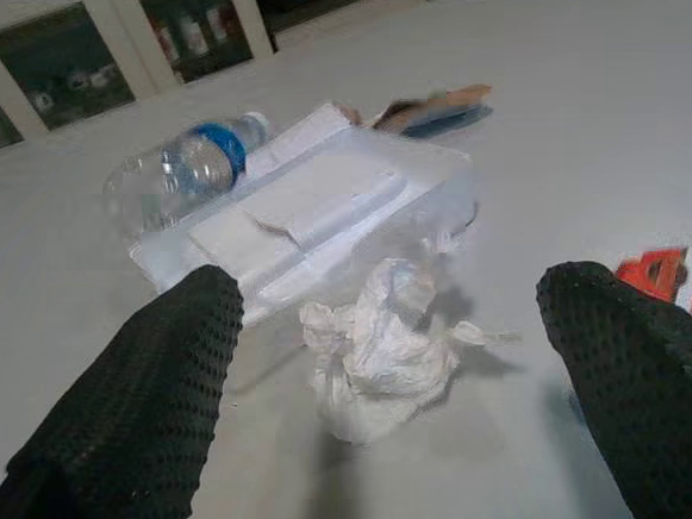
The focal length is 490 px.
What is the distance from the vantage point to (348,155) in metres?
0.286

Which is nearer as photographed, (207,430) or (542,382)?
(207,430)

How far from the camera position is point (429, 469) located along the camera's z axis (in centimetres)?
16.0

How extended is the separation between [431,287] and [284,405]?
0.075 meters

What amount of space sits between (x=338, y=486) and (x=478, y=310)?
0.091 m

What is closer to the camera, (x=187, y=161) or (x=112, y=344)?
(x=112, y=344)

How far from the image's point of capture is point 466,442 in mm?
163

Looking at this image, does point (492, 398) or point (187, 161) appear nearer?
point (492, 398)

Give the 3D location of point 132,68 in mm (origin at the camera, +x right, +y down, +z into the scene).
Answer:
(-540, -484, 1215)

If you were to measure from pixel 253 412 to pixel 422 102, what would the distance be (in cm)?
23.5

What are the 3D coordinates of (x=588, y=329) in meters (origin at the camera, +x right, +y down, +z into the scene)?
(0.043, 0.012, 0.084)

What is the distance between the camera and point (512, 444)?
0.158 meters

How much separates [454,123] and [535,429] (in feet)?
0.809

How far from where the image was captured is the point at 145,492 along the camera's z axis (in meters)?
0.061

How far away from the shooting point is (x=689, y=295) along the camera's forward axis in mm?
158

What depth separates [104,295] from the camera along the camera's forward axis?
29.0 centimetres

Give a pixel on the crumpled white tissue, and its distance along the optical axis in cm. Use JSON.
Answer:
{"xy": [381, 346], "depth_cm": 18.0}

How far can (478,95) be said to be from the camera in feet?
1.074
